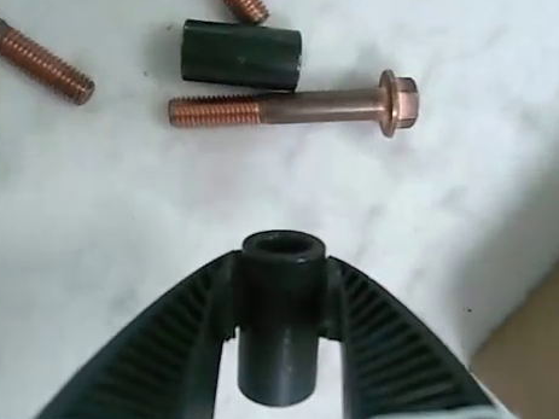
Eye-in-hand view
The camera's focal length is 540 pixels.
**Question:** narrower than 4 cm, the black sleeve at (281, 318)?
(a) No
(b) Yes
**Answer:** b

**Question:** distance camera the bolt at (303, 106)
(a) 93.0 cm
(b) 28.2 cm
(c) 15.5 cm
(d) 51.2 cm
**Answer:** c

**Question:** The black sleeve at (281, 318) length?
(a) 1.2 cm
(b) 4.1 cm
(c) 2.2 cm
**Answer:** b

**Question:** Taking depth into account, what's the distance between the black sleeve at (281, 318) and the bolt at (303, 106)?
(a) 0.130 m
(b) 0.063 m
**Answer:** b

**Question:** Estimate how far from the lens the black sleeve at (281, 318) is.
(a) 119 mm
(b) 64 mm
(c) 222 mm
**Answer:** a

